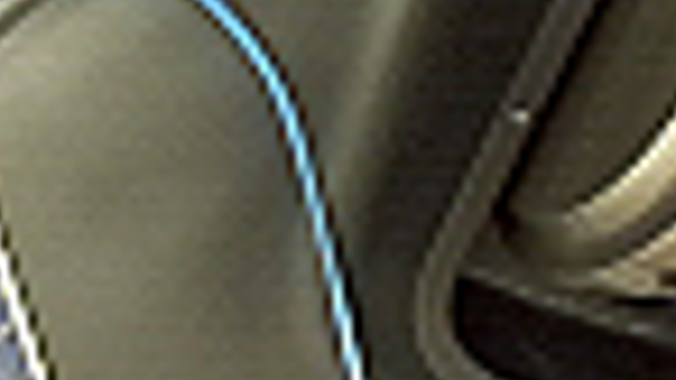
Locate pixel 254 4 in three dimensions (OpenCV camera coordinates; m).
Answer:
(-0.022, -0.049, 0.226)

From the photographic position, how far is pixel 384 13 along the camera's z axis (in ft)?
0.758

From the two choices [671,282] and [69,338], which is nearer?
[671,282]

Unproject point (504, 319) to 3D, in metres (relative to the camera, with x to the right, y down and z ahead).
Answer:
(0.057, 0.045, 0.281)

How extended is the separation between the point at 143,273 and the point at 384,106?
0.277 feet

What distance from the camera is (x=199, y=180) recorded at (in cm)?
23.5

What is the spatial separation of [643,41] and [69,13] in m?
0.142

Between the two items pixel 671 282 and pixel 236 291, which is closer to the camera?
pixel 671 282

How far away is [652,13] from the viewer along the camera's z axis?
19.2 centimetres

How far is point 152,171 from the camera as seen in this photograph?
0.232m

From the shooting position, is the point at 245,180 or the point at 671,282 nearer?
the point at 671,282

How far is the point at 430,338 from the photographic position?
23.5 cm

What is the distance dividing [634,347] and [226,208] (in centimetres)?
17.1

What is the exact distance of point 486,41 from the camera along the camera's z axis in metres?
0.230

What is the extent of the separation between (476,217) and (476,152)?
17mm

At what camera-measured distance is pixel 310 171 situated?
236 mm

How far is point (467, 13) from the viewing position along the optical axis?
23.1cm

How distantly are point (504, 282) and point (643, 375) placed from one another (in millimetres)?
60

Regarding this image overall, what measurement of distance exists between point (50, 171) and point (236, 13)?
66 mm

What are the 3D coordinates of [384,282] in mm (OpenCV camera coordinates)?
(14, 28, 250)

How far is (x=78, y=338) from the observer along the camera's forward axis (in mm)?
242
